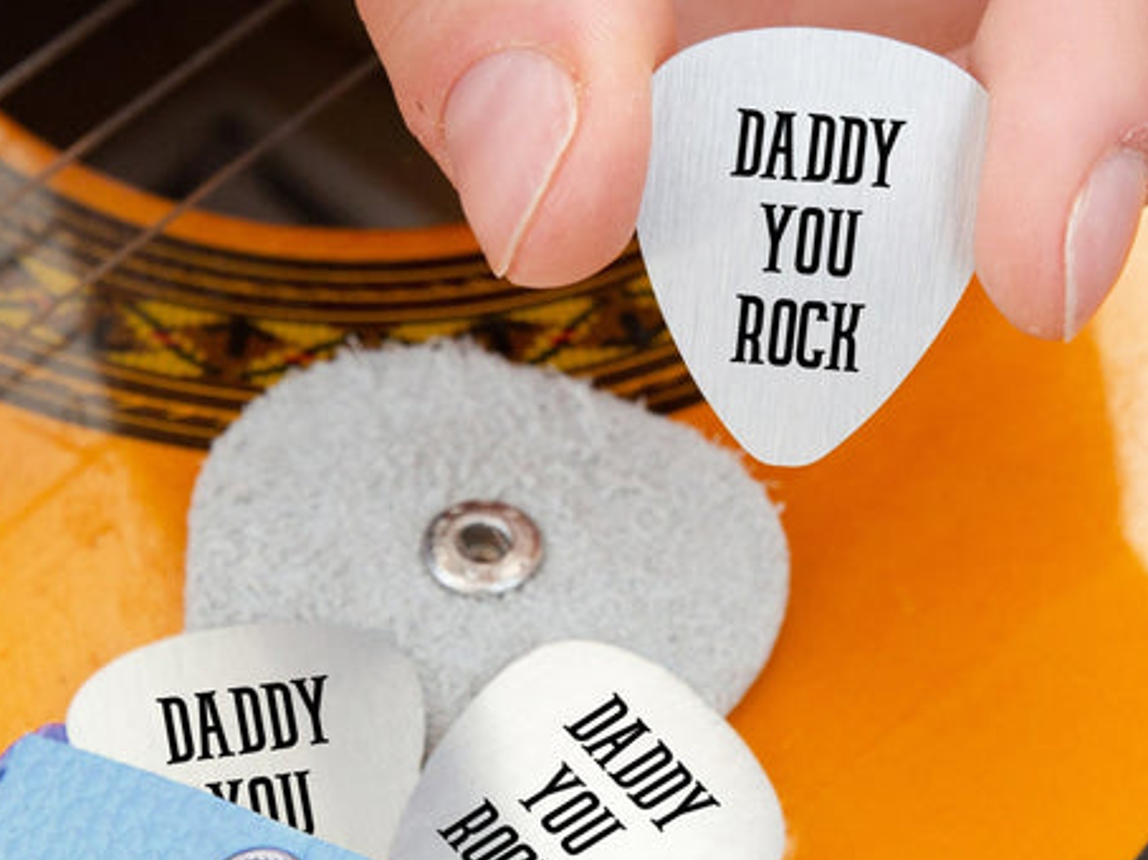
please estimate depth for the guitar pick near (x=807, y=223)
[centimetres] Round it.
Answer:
The camera is 27 cm from the guitar pick near (x=807, y=223).
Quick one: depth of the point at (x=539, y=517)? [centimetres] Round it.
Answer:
Somewhere near 30 cm.
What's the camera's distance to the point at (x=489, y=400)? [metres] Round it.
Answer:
About 0.31 m from the camera.
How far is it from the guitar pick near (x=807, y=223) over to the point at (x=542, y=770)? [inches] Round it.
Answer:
Just about 2 in.
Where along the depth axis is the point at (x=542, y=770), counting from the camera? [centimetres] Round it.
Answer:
Depth: 28 cm.
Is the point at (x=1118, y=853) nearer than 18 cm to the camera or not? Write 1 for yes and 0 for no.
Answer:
0
